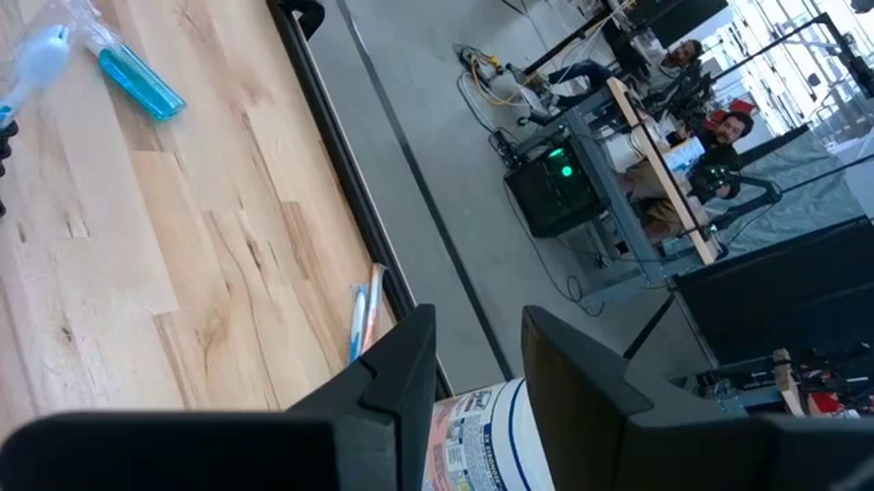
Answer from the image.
my fingertips and the toothbrush at pixel (41, 53), less than 0.23m apart? Yes or no?
Answer: No
